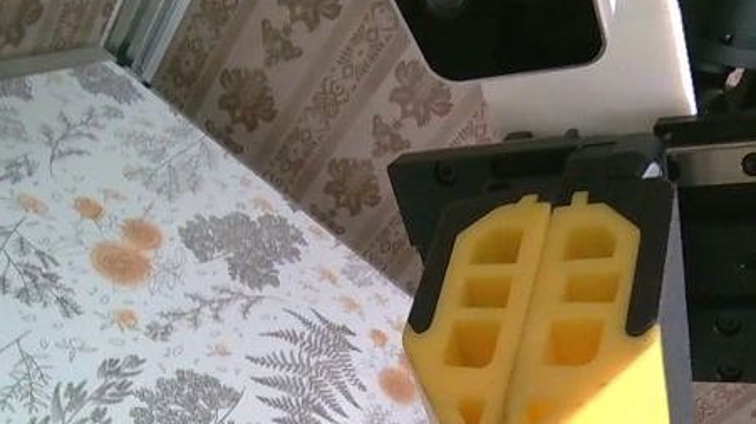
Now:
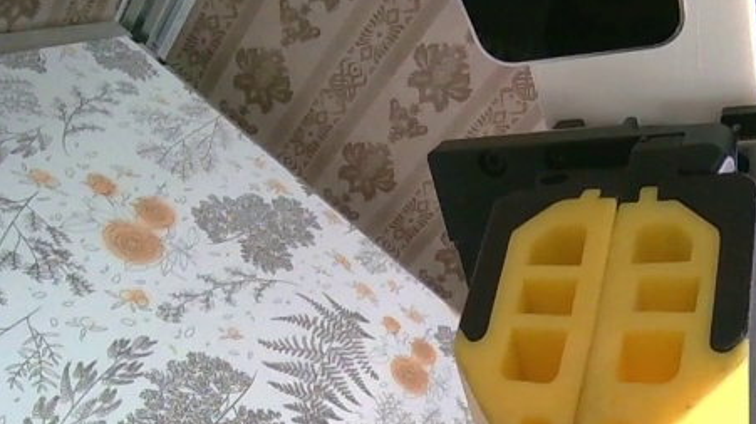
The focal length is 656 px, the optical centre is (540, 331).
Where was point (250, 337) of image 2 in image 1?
[238, 353]
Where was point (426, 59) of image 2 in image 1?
[407, 76]
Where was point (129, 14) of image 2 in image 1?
[114, 39]
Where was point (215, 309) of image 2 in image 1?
[203, 326]
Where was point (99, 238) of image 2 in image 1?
[87, 261]
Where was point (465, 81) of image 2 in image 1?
[445, 96]
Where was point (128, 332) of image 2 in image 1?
[117, 352]
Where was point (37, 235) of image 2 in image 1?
[26, 259]
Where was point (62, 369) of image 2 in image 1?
[53, 390]
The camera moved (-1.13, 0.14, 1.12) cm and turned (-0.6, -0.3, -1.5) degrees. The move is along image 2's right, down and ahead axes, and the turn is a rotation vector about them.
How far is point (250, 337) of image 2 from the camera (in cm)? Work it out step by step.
Same point in image 1: (238, 353)
Lens distortion: small
With the camera's turn undone = (238, 353) rotated by (0.6, 0.3, 1.5) degrees = (242, 338)
Disparity in x = 242 - 250 = -8 px, too small to triangulate
Estimated depth: about 48.9 cm
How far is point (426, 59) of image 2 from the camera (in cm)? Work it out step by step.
Same point in image 1: (407, 76)
Lens distortion: small
With the camera's turn undone = (407, 76) rotated by (0.6, 0.3, 1.5) degrees = (417, 65)
Disparity in x = 417 - 426 = -9 px, too small to triangulate
Estimated depth: about 65.6 cm
